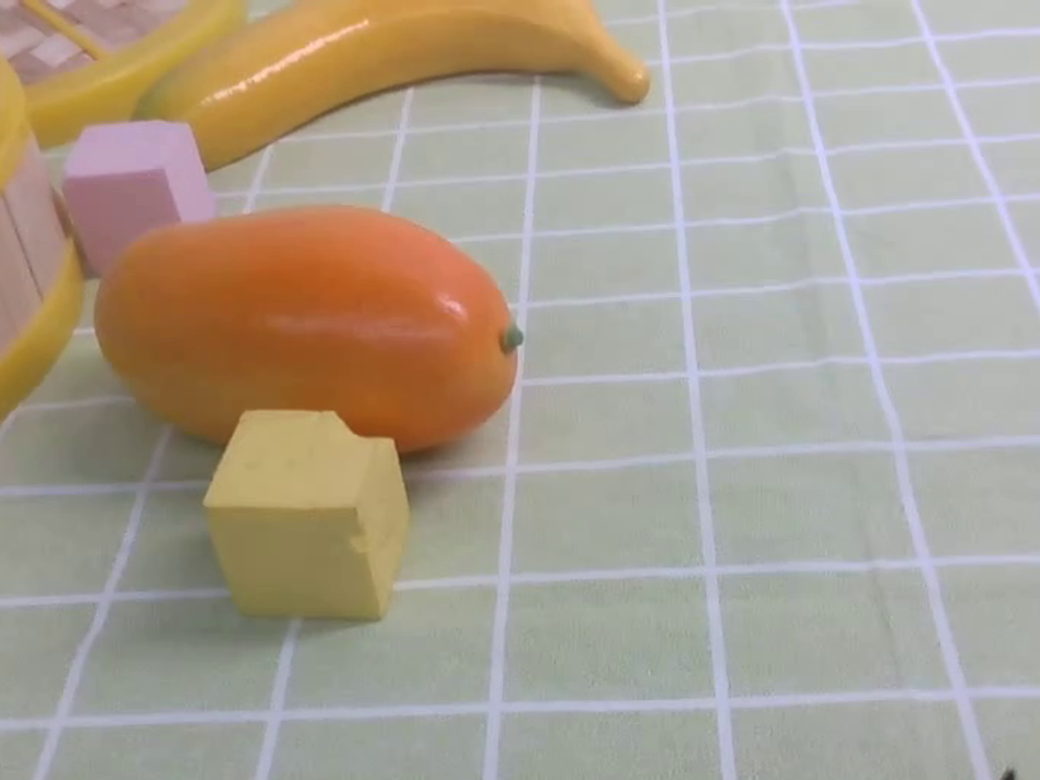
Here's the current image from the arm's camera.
the yellow cube located at (x=308, y=518) width across: 4.9 cm
the yellow cube located at (x=308, y=518) depth value: 29.6 cm
